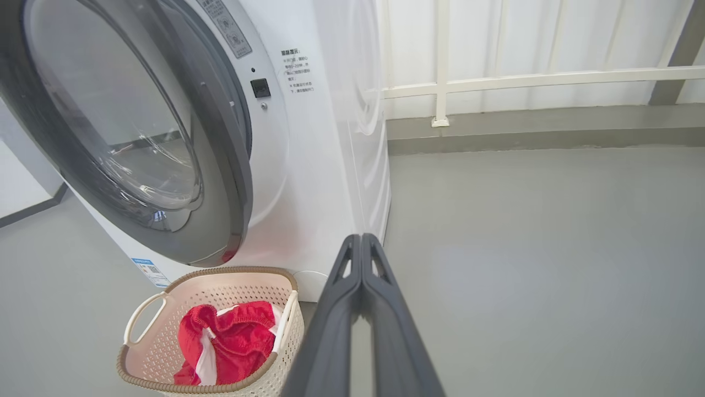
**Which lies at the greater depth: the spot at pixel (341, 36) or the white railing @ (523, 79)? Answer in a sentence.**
Of the spot at pixel (341, 36) and the white railing @ (523, 79), the one with the larger depth is the white railing @ (523, 79).

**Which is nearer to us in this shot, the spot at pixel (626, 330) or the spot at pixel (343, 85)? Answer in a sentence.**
Between the spot at pixel (626, 330) and the spot at pixel (343, 85), the one more in the foreground is the spot at pixel (343, 85).

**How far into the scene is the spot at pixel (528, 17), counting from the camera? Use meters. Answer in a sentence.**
The distance between the lens and the spot at pixel (528, 17) is 0.857 meters.

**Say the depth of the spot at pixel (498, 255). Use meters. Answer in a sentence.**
Measured from the camera, the spot at pixel (498, 255) is 0.610 meters away.

